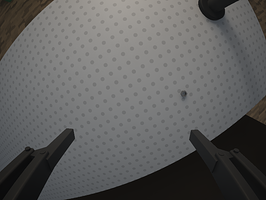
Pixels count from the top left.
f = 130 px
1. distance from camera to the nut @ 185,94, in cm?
35.9
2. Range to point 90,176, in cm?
43.8
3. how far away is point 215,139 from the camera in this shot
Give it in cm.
74.3
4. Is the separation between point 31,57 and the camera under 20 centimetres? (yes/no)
no
